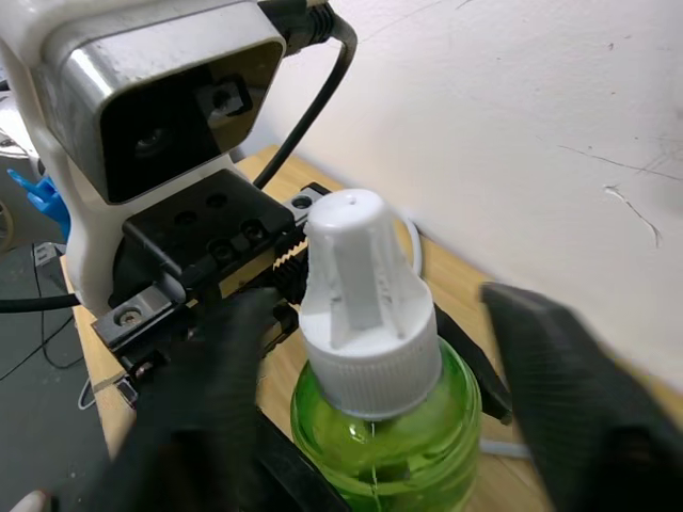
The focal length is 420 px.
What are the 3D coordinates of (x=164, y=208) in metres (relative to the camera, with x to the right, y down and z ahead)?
(-0.050, -0.014, 0.116)

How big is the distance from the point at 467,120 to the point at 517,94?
54 mm

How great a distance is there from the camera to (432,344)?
88mm

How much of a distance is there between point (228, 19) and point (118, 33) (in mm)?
20

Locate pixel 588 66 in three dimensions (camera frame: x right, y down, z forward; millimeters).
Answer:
(141, -108, 232)

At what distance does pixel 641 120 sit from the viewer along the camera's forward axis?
223 millimetres

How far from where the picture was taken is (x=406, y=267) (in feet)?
0.283

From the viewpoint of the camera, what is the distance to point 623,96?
0.224m

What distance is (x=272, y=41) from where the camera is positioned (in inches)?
3.28

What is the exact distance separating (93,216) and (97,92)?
1.90 inches

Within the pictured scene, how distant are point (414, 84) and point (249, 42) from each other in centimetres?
31.4

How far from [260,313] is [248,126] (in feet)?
0.173

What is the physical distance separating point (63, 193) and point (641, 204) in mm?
290

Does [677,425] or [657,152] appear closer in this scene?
[677,425]

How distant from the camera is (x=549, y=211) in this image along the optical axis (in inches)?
12.25

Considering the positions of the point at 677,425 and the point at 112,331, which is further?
the point at 112,331

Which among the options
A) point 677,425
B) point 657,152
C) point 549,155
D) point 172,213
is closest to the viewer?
point 677,425

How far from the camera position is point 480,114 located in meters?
0.320

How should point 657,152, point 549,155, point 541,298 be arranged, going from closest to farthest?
point 541,298
point 657,152
point 549,155

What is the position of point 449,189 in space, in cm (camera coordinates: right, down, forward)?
(10.3, -6.4, 39.2)

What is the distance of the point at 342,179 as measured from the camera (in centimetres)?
52.9

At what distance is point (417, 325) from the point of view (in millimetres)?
83

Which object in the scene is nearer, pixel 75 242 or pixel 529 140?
pixel 75 242
